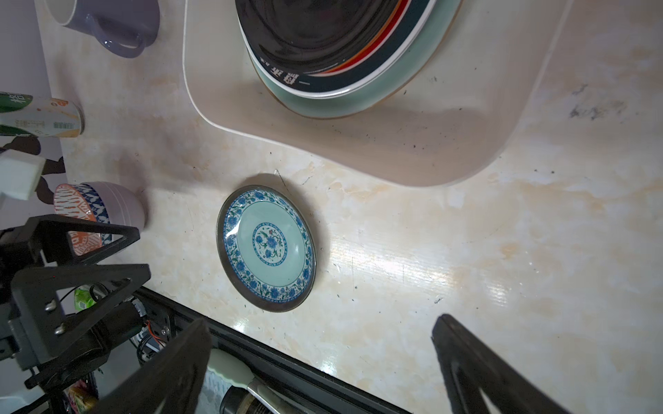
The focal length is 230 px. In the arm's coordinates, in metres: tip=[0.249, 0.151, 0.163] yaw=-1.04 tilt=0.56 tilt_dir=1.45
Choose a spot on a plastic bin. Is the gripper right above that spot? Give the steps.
Plastic bin: at (431, 135)
Spot straight below the gripper: (389, 230)
Gap right in the picture: about 0.033 m
Gap up in the picture: about 0.085 m
Picture right, in the arm's axes = (cos(yaw), sin(yaw)) = (cos(-1.04), sin(-1.04)) = (0.506, -0.862)
Picture up, in the arm's axes = (-sin(yaw), cos(yaw)) = (0.862, 0.506)
Move = gap right * picture right + gap up * picture up = 0.033 * (0.506, -0.862) + 0.085 * (0.862, 0.506) = (0.090, 0.015) m
New position = tip + move = (0.249, 0.151) + (0.090, 0.015) = (0.339, 0.166) m
Length of the move = sqrt(0.090^2 + 0.015^2) = 0.091 m
Lined up (within 0.02 m)? 0.091 >= 0.02, so no
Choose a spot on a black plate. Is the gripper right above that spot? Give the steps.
Black plate: at (307, 35)
Spot straight below the gripper: (389, 230)
Gap right in the picture: about -0.064 m
Gap up in the picture: about 0.162 m
Picture right, in the arm's axes = (cos(yaw), sin(yaw)) = (cos(-1.04), sin(-1.04)) = (0.506, -0.862)
Picture up, in the arm's axes = (-sin(yaw), cos(yaw)) = (0.862, 0.506)
Move = gap right * picture right + gap up * picture up = -0.064 * (0.506, -0.862) + 0.162 * (0.862, 0.506) = (0.107, 0.137) m
New position = tip + move = (0.249, 0.151) + (0.107, 0.137) = (0.356, 0.288) m
Length of the move = sqrt(0.107^2 + 0.137^2) = 0.174 m
Lined up (within 0.02 m)? 0.174 >= 0.02, so no
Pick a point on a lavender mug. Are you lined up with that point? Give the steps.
Lavender mug: at (123, 22)
Spot straight below the gripper: (389, 230)
Gap right in the picture: about -0.320 m
Gap up in the picture: about 0.225 m
Picture right, in the arm's axes = (cos(yaw), sin(yaw)) = (cos(-1.04), sin(-1.04)) = (0.506, -0.862)
Picture up, in the arm's axes = (-sin(yaw), cos(yaw)) = (0.862, 0.506)
Move = gap right * picture right + gap up * picture up = -0.320 * (0.506, -0.862) + 0.225 * (0.862, 0.506) = (0.032, 0.390) m
New position = tip + move = (0.249, 0.151) + (0.032, 0.390) = (0.281, 0.541) m
Length of the move = sqrt(0.032^2 + 0.390^2) = 0.391 m
Lined up (within 0.02 m)? 0.391 >= 0.02, so no
